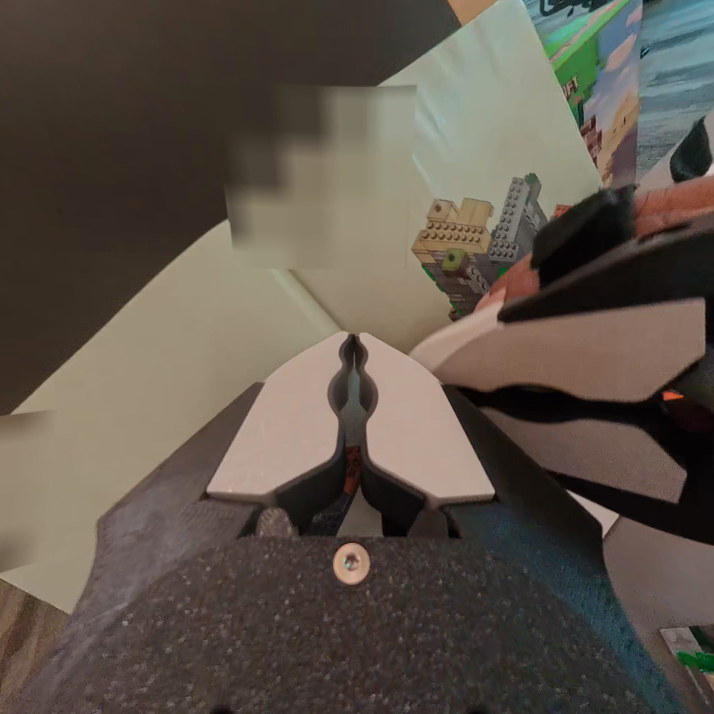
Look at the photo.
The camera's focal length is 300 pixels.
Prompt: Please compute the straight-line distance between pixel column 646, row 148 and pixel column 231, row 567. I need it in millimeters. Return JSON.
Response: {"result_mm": 2316}

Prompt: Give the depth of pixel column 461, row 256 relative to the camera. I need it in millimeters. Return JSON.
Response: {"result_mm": 152}

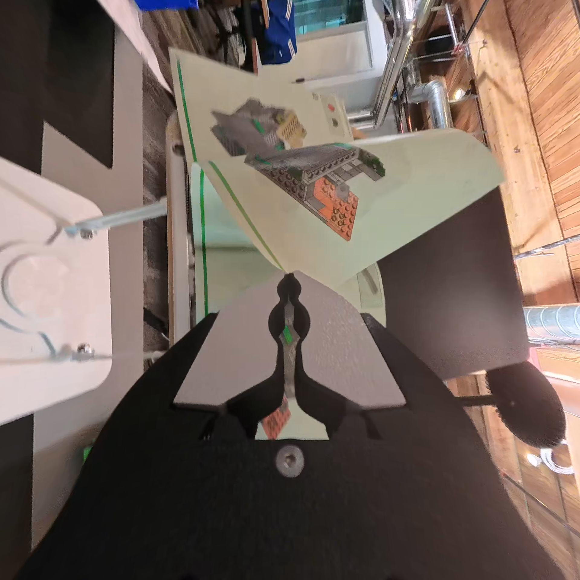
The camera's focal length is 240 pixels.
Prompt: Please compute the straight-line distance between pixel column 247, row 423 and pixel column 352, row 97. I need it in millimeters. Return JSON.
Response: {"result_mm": 5866}

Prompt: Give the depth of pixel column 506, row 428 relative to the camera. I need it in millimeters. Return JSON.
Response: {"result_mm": 3284}

